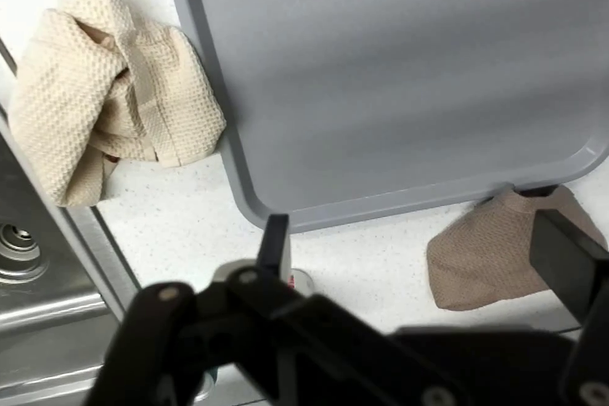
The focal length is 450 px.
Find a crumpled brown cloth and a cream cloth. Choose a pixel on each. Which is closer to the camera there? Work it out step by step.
Crumpled brown cloth: at (482, 259), depth ≈ 50.5 cm
Cream cloth: at (113, 98), depth ≈ 37.0 cm
Compare the depths: 37.0 < 50.5
Closer to the camera: cream cloth
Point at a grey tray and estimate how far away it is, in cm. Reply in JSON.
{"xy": [421, 86], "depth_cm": 44.6}
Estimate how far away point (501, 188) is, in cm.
49.8
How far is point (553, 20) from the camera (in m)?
0.43
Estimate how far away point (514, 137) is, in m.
0.49
